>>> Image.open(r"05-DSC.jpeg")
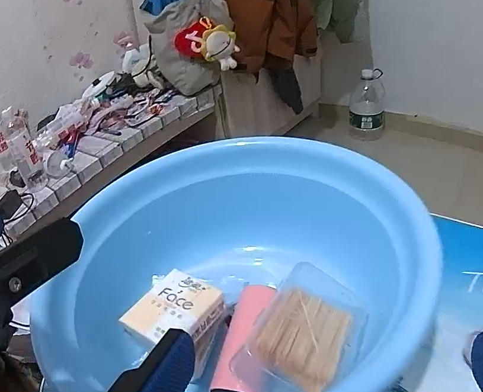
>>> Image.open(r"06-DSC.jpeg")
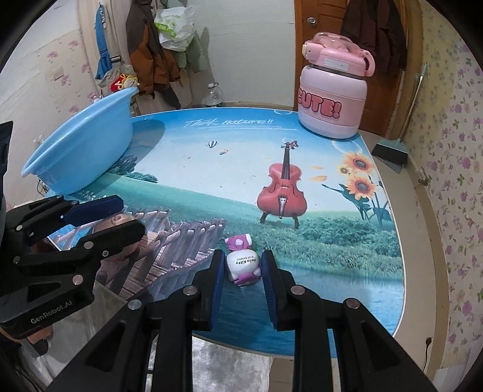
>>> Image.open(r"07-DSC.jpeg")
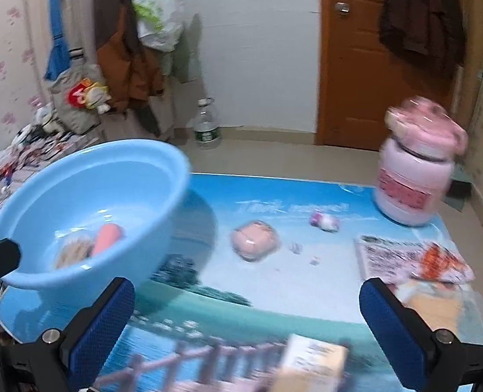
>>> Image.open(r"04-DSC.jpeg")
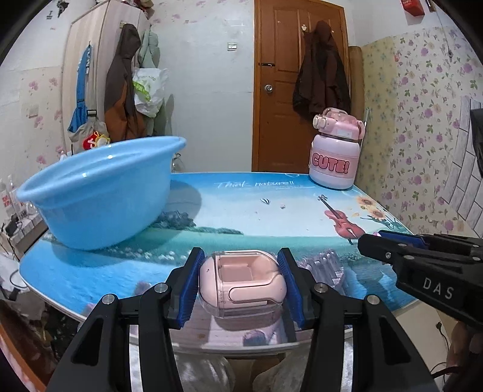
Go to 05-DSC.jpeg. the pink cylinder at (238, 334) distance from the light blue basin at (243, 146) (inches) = 6.2
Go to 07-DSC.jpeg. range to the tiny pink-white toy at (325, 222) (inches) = 12.4
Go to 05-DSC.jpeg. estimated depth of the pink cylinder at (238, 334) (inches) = 8.8
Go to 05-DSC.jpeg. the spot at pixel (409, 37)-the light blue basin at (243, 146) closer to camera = light blue basin at (243, 146)
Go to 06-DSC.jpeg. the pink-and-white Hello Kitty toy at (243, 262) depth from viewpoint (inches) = 4.4
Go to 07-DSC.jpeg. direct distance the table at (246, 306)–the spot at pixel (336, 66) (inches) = 58.9
